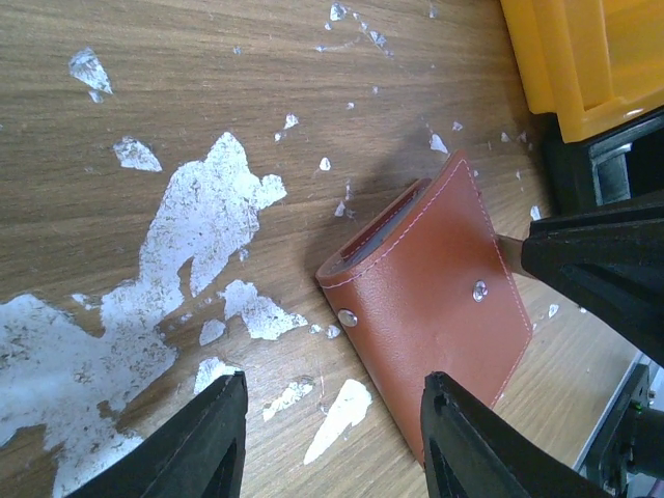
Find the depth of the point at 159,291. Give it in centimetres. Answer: From the lens, the point at 159,291 is about 9.9 cm away.
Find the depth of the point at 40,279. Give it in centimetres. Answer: From the lens, the point at 40,279 is about 8.2 cm away.
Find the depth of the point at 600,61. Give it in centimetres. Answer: From the lens, the point at 600,61 is about 19.2 cm away.
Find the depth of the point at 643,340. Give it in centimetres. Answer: From the lens, the point at 643,340 is about 14.1 cm away.
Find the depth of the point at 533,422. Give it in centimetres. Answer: From the lens, the point at 533,422 is about 26.2 cm away.
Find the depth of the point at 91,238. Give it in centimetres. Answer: From the lens, the point at 91,238 is about 8.8 cm away.
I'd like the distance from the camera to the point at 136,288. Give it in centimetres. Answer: In camera coordinates, the point at 136,288 has a depth of 9.5 cm.
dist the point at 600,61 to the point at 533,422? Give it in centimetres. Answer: In the real scene, the point at 600,61 and the point at 533,422 are separated by 21.3 cm, point to point.
